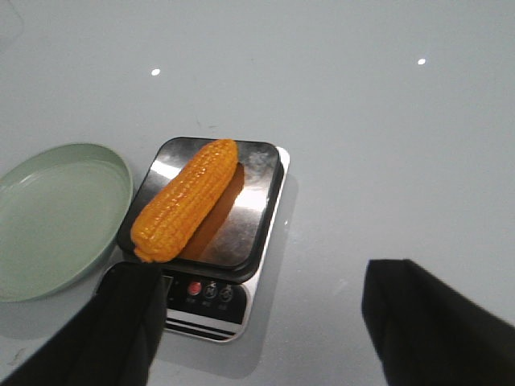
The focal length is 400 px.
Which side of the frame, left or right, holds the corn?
Left.
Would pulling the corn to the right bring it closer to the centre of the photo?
Yes.
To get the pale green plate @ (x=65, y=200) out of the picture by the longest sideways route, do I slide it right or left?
Right.
